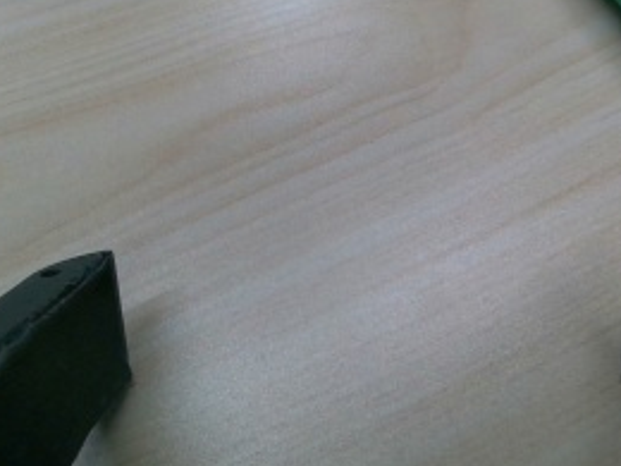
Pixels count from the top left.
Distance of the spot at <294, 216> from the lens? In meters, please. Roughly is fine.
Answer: Somewhere near 0.11 m.
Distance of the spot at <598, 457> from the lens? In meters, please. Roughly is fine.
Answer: Somewhere near 0.09 m.
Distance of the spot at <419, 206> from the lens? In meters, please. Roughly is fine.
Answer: Somewhere near 0.11 m.
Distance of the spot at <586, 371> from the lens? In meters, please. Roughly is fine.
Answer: Somewhere near 0.10 m.
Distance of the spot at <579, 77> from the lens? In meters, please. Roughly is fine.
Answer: Somewhere near 0.13 m.
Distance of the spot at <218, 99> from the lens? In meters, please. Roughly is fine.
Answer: Somewhere near 0.13 m.
